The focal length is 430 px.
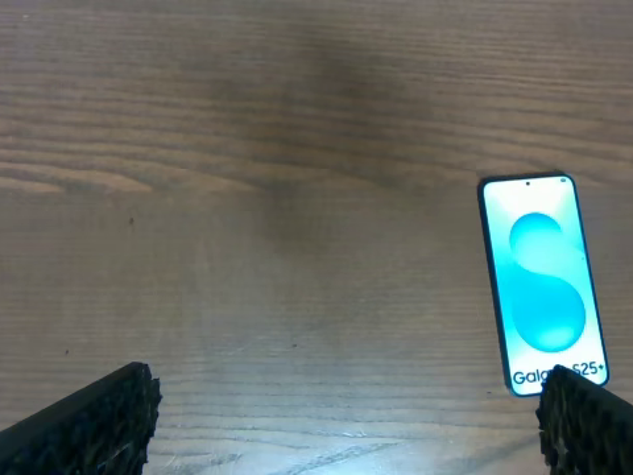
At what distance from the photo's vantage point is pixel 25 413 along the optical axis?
29.1cm

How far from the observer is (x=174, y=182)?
31.6 centimetres

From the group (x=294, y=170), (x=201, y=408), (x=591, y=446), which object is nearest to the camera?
(x=591, y=446)

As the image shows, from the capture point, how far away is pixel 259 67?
1.088 feet

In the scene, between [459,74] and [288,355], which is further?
[459,74]

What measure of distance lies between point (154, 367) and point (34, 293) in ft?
0.313

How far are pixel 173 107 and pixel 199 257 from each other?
0.114 metres

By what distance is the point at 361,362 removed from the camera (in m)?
0.298

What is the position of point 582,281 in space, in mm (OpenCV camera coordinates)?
(195, 33, 298)

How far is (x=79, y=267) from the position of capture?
1.004 ft

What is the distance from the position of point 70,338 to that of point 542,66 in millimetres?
408

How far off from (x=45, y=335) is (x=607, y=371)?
392 millimetres

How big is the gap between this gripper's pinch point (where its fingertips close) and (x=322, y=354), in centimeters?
20.9

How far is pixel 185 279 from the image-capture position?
306 millimetres

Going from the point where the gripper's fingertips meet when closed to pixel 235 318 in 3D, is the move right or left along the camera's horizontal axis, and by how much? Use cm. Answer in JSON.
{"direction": "left", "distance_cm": 6.2}

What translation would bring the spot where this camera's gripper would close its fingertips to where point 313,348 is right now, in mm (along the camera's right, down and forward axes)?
(-9, 44, 204)

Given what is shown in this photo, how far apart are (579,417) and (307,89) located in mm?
298

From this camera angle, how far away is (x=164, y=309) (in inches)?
11.90

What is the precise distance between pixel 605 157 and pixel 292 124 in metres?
0.251

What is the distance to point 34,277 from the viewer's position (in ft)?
1.000

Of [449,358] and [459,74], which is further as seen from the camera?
[459,74]

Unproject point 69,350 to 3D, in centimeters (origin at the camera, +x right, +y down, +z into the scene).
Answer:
(-16.4, 7.5, 29.7)

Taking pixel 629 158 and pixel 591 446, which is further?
pixel 629 158

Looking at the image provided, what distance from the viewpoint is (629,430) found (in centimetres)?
6.3

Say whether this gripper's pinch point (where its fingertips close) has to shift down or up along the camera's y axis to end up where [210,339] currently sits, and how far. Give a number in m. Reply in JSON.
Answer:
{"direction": "down", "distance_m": 0.036}

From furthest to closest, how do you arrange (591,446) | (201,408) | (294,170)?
(294,170), (201,408), (591,446)

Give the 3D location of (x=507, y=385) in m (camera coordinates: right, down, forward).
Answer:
(0.136, 0.106, 0.295)
